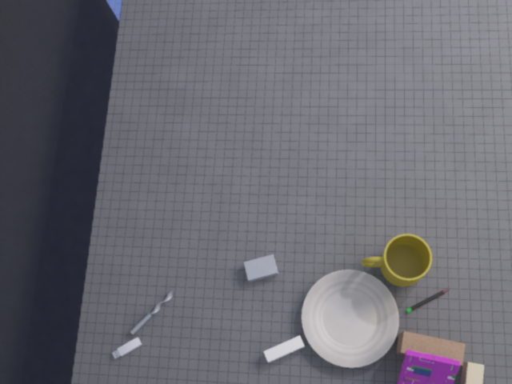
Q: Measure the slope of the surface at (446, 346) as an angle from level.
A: 0°
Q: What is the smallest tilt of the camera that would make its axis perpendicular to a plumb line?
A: 73°
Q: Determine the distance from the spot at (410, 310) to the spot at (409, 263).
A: 3in
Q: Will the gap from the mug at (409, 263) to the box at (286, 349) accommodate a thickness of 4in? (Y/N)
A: Y
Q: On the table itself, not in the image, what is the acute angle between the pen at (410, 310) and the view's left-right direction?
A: 27°
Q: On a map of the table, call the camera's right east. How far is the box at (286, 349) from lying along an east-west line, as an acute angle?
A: 23°
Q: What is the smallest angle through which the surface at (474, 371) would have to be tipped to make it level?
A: 0°
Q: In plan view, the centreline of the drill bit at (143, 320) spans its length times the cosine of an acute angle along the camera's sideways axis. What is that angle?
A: 44°
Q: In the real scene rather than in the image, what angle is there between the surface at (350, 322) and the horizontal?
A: 0°
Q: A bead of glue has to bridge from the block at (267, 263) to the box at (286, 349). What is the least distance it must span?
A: 5in
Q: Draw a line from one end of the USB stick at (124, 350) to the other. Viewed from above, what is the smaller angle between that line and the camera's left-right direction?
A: 29°
